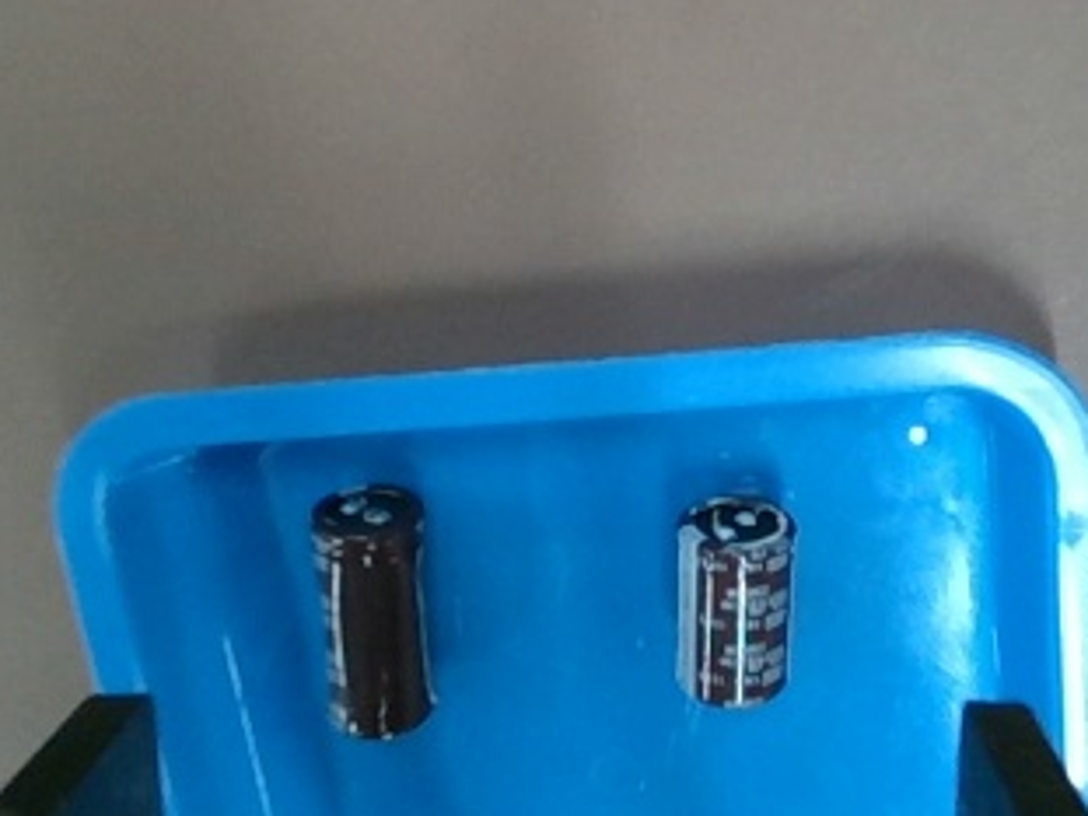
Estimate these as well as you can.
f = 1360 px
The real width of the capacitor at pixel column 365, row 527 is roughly 2.5 cm.
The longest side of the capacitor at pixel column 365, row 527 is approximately 6.6 cm.
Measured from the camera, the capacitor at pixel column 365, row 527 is 34.9 cm away.
